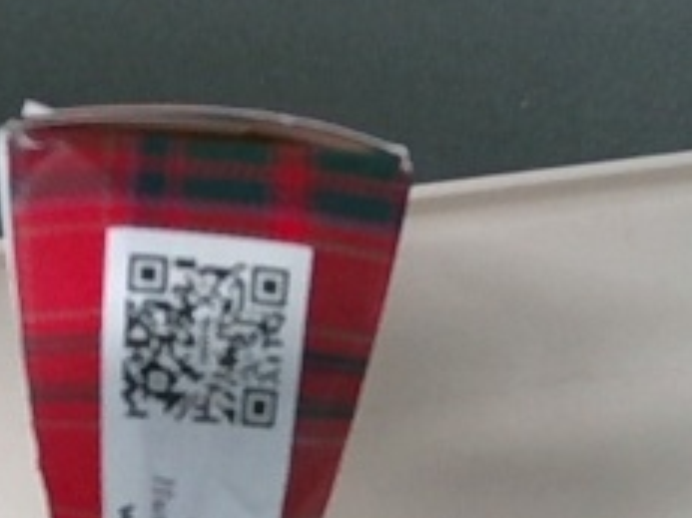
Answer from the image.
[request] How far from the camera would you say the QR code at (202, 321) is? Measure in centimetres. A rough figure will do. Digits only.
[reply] 11
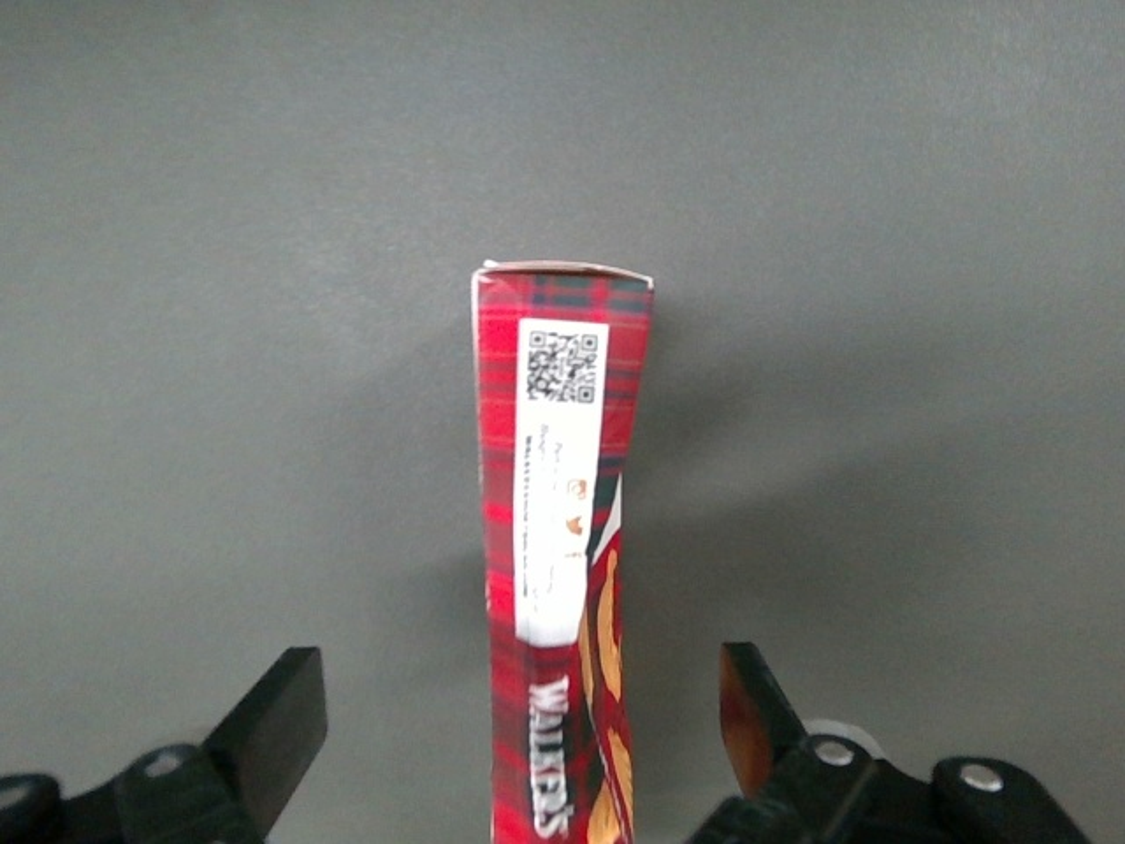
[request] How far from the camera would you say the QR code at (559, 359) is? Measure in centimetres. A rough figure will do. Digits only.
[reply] 14
